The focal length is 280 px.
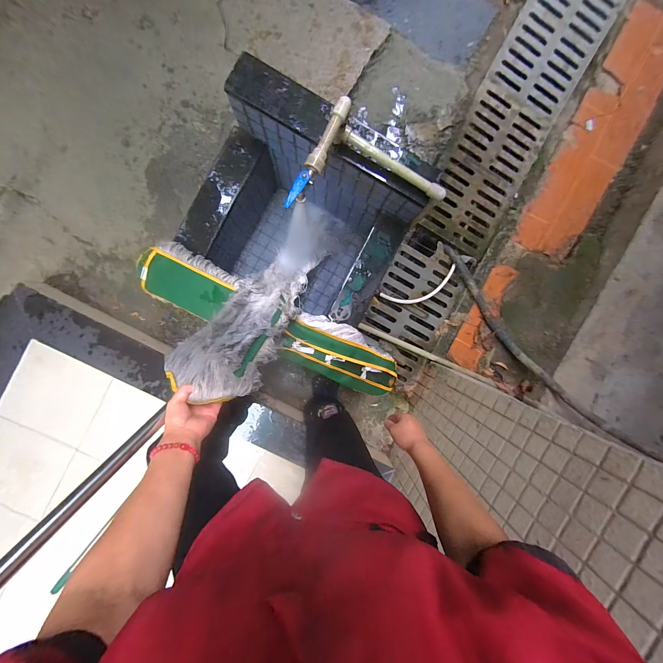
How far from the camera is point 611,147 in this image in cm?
123.2

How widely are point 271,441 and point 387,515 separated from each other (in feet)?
2.367

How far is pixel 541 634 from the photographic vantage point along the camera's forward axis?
0.534 feet

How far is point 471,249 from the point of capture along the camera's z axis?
4.179 ft

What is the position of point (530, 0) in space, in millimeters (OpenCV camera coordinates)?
(834, -1391, 1173)

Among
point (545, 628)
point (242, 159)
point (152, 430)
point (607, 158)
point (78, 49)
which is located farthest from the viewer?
point (607, 158)

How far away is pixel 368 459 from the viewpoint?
79.1cm

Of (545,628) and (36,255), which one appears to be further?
(36,255)

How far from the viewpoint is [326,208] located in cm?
111.5

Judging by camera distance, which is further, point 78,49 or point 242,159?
point 78,49

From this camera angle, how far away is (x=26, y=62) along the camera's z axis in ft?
3.404

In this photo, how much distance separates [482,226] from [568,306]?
22.91 inches

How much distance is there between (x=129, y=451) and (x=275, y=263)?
0.713 meters

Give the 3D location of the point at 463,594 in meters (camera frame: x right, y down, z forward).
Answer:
(0.093, 0.185, 0.197)

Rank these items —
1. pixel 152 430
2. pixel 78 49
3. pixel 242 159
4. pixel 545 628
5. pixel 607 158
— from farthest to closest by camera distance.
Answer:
pixel 607 158 > pixel 78 49 > pixel 242 159 > pixel 152 430 > pixel 545 628

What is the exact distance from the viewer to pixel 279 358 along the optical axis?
3.900ft

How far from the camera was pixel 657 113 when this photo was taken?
1.267 m

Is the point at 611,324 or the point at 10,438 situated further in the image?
the point at 611,324

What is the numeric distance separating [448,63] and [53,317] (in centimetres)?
183.7

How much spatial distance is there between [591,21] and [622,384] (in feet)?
5.200

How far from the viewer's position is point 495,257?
1.264m

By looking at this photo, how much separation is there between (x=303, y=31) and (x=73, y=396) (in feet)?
5.402

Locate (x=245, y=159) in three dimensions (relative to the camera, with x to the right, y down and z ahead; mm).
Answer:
(-283, -567, 919)
